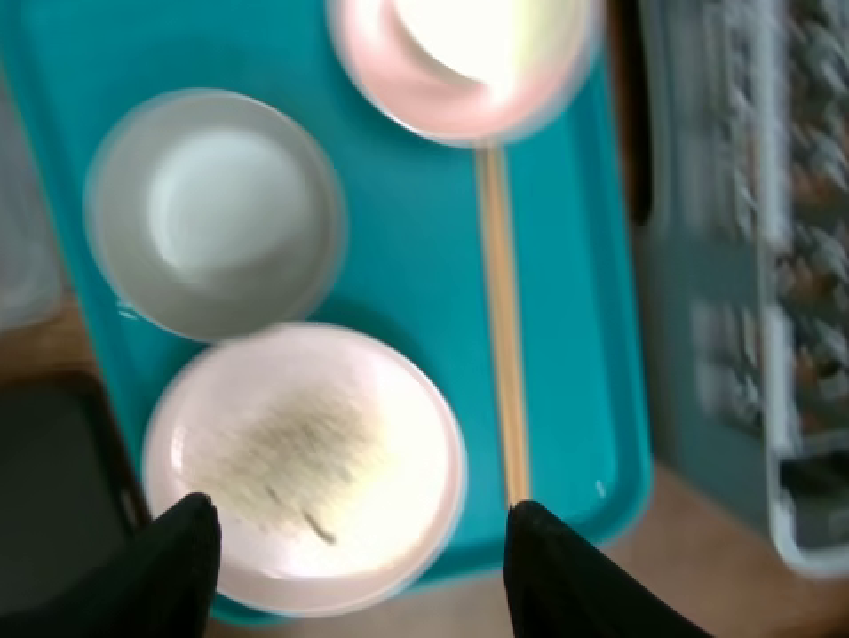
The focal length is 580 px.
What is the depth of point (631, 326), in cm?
33.6
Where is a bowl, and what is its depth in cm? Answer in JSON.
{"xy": [304, 430], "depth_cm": 34.5}
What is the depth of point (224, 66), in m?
0.30
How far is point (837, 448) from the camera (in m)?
0.34
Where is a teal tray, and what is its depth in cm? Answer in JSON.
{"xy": [96, 52], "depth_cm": 30.1}
